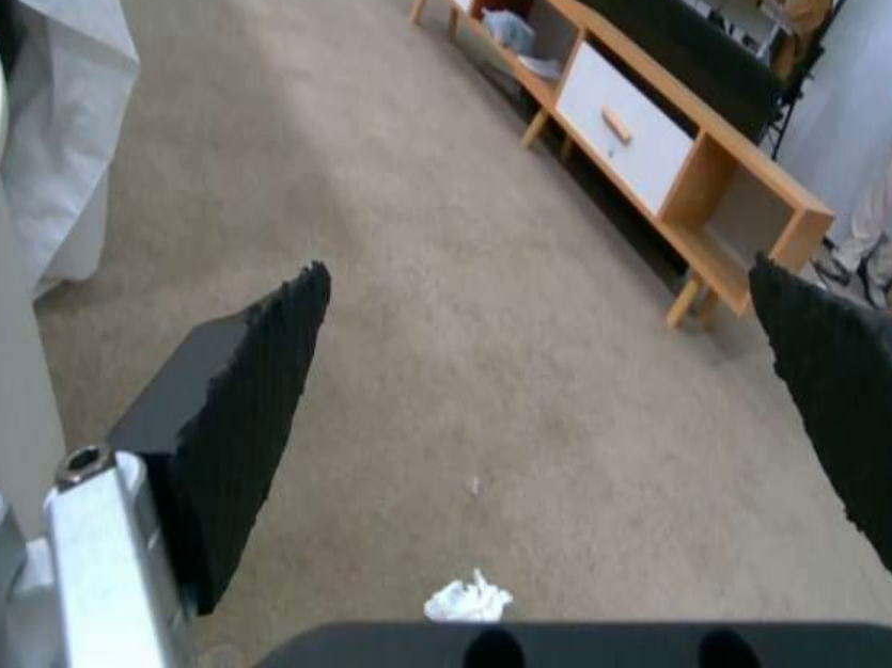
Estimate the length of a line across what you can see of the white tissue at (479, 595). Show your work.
Real size ≈ 9.1 cm
Opposite edges: (433, 595), (511, 595)
Size in pixels = 511 - 433 = 78 px
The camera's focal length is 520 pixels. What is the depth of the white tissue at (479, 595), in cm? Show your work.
Distance from the camera = focal length × real size / size in pixels = 520 × 9.1 / 78 = 60.7 cm
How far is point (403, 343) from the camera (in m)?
0.864
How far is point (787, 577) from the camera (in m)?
0.952
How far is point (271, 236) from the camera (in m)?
0.879
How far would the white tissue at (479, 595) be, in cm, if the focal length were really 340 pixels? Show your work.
Distance from the camera = focal length × real size / size in pixels = 340 × 9.1 / 78 = 39.7 cm
